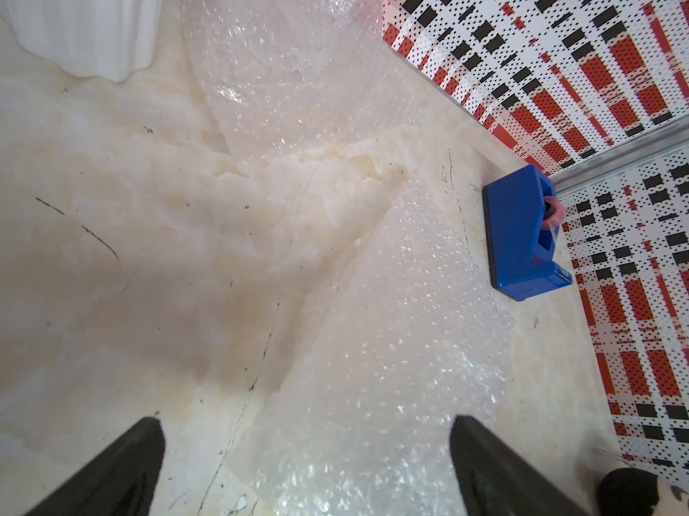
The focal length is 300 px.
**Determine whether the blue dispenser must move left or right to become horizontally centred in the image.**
left

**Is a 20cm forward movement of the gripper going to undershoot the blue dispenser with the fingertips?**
yep

